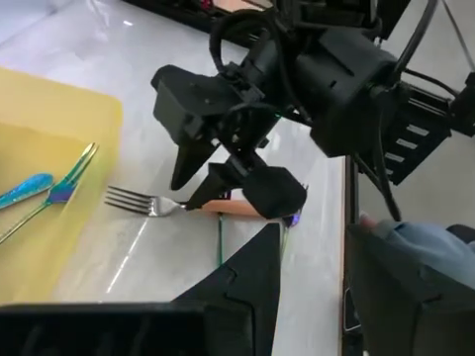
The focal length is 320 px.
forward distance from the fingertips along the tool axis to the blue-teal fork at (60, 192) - 18.0 cm
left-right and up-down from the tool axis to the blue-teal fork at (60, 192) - 22.2 cm left, then 5.6 cm down
